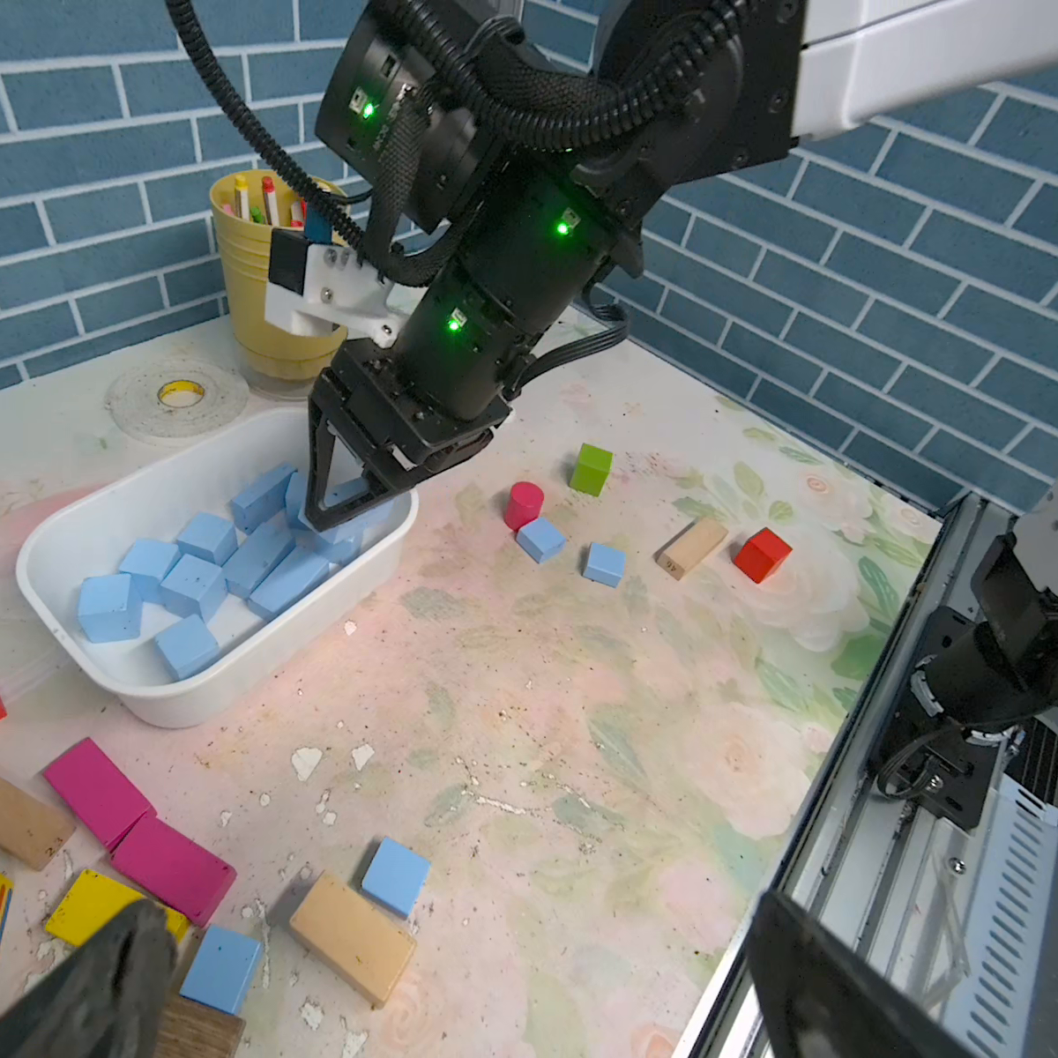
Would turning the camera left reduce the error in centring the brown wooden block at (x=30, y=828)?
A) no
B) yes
B
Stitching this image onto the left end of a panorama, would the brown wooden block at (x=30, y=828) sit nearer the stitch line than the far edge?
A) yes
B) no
B
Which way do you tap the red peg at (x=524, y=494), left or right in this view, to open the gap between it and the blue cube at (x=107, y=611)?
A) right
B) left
A
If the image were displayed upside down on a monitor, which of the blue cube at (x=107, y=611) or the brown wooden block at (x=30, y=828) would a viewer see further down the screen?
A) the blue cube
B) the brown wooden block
A
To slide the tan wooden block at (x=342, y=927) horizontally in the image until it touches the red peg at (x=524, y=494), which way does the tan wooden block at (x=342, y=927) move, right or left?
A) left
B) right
B
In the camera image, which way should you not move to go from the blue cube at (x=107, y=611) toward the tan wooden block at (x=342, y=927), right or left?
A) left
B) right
A
